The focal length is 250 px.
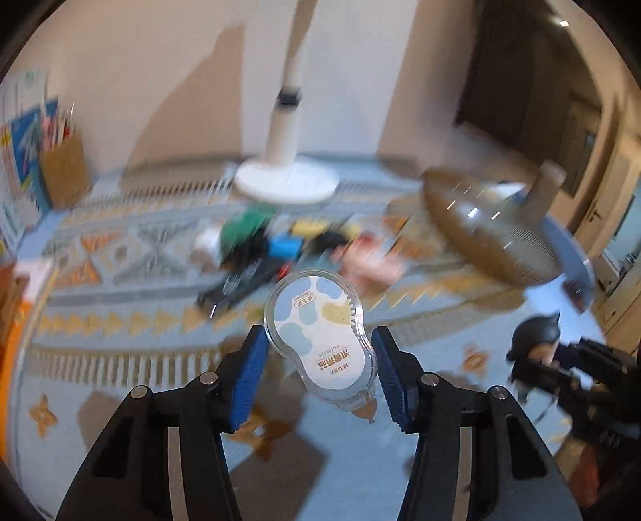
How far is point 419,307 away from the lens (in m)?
0.231

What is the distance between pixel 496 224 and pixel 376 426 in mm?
436

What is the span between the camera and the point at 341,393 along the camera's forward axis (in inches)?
3.92

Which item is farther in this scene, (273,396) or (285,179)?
(285,179)

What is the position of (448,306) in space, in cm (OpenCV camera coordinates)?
(14.3, 4.2, 23.9)

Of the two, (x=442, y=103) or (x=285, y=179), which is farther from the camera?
(x=442, y=103)

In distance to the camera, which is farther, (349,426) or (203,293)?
(203,293)

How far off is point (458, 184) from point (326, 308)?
1.288 ft

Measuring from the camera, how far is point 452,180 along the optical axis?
0.366 m

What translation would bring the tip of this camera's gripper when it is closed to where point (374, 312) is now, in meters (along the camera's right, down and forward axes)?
(0.053, 0.006, 0.089)

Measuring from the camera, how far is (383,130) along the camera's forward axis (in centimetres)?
43.6

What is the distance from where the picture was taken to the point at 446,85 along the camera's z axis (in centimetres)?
36.7

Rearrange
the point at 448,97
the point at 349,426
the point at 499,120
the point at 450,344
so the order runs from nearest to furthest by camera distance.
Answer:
the point at 349,426 → the point at 450,344 → the point at 499,120 → the point at 448,97

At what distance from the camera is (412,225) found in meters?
0.345

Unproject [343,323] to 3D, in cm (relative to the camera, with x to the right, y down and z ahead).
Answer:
(1.2, 2.6, 11.4)

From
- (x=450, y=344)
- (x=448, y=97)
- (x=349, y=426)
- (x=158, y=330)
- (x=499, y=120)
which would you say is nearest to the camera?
(x=349, y=426)

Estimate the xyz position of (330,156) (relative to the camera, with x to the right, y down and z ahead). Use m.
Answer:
(0.025, -0.220, 0.455)

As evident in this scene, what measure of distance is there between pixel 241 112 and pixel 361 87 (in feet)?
0.725

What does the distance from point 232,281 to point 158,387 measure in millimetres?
109

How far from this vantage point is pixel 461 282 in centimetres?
27.2

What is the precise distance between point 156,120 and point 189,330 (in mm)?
378

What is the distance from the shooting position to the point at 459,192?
0.376m

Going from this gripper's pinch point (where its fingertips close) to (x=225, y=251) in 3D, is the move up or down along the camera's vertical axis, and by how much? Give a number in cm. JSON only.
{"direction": "up", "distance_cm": 5.0}

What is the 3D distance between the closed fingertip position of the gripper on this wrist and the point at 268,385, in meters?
0.064

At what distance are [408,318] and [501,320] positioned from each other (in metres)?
0.141

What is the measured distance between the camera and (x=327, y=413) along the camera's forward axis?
148 millimetres

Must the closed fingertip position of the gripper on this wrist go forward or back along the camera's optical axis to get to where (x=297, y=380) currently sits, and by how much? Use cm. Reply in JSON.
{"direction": "forward", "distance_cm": 3.2}
